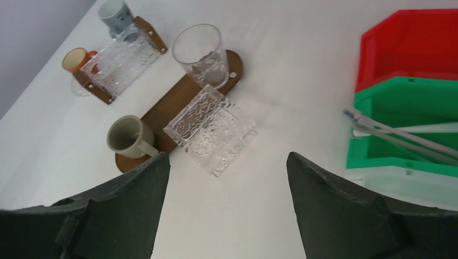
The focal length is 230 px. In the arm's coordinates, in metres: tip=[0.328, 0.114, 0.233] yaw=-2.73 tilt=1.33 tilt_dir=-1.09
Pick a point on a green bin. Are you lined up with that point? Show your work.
Green bin: pixel (406, 102)
Where the gripper would land if it went straight down: (272, 201)
Offset right in the image ≈ 0.198 m
Offset up in the image ≈ 0.120 m
Image right, in the arm's axes = (cos(yaw), sin(yaw)) = (cos(-2.73), sin(-2.73)) = (-0.916, -0.400)
Image up, in the arm's axes = (-sin(yaw), cos(yaw)) = (0.400, -0.916)
Move = offset right · image right + offset up · image up = 0.198 · (-0.916, -0.400) + 0.120 · (0.400, -0.916) = (-0.133, -0.189) m
New position = tip + move = (0.328, 0.114) + (-0.133, -0.189) = (0.195, -0.075) m
Length of the move = √((-0.133)² + (-0.189)²) = 0.231 m
Lined up (within 0.02 m)? 0.231 ≥ 0.02, so no
